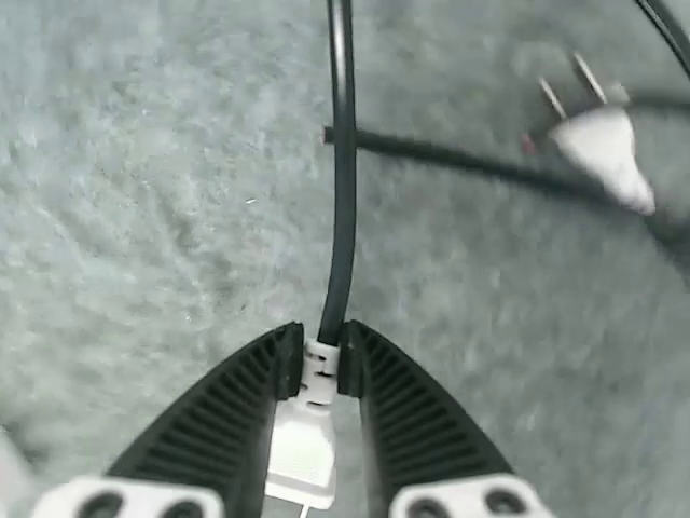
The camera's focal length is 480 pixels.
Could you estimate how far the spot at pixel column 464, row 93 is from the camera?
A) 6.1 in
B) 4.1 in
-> A
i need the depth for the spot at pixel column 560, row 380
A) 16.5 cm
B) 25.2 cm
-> A
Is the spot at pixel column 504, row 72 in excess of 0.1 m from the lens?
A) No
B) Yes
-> B
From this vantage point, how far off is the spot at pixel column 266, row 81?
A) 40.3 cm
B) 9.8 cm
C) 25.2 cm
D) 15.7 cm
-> D
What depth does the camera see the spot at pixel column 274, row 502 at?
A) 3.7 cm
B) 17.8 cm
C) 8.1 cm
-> B
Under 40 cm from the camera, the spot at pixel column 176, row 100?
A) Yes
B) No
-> A
